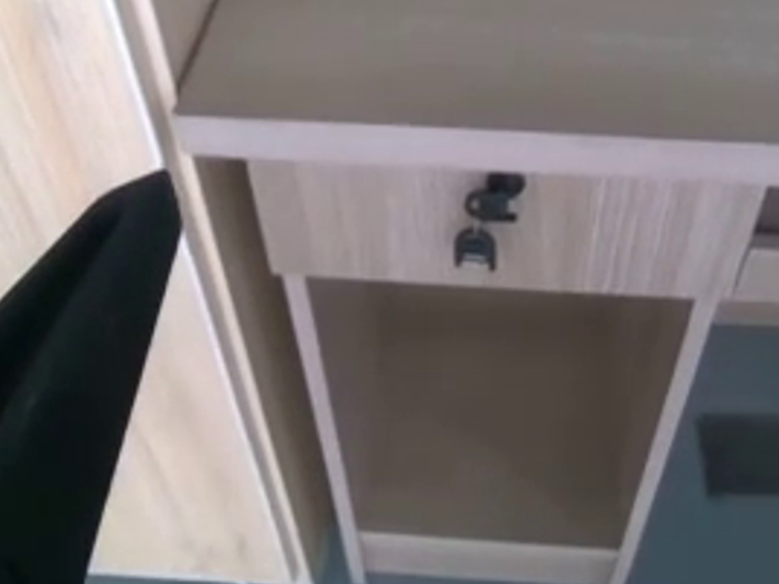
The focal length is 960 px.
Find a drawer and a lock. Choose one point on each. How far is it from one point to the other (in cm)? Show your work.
Drawer: at (361, 222), depth ≈ 56.2 cm
Lock: at (472, 239), depth ≈ 54.3 cm
Difference in the image plane ≈ 6.5 cm
Depth difference = 56.2 - 54.3 = 1.9 cm
Total distance = √(difference in the image plane² + depth difference²) = √(6.5² + 1.9²) = 6.8 cm
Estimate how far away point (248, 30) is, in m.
0.545
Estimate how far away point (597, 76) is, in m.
0.521
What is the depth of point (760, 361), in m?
1.188
